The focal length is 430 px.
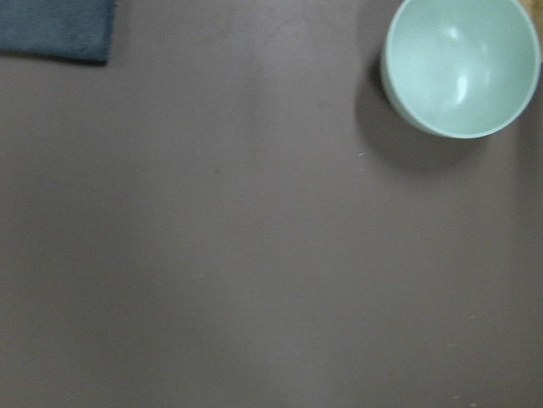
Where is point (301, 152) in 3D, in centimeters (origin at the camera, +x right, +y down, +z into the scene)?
(2.7, -4.7, 38.9)

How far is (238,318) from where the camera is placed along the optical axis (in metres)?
0.380

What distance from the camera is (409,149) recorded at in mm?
403

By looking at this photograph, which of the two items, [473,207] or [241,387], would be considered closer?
[241,387]

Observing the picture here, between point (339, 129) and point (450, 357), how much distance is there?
9.42 inches

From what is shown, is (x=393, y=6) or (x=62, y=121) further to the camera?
(x=393, y=6)

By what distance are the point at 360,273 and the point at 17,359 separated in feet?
1.004

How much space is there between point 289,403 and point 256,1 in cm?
36.5

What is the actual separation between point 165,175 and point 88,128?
0.250ft

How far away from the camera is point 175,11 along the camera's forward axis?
0.375 m

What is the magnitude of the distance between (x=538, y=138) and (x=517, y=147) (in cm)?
2.5

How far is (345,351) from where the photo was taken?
39.3 centimetres

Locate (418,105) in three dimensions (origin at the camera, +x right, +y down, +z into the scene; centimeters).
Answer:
(13.4, -9.0, 39.2)

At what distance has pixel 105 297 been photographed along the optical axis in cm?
36.5

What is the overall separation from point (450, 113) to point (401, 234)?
120 millimetres

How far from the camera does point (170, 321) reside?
373 millimetres

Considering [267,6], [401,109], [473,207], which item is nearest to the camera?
[401,109]

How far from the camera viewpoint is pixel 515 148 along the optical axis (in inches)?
16.44

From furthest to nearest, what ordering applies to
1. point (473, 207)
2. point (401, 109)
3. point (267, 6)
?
point (473, 207), point (267, 6), point (401, 109)

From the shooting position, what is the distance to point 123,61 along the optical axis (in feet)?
1.209

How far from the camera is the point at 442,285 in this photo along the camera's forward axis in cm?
40.6

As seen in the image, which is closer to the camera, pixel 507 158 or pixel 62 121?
pixel 62 121

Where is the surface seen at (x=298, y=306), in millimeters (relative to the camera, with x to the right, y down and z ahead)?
(24, 92, 388)
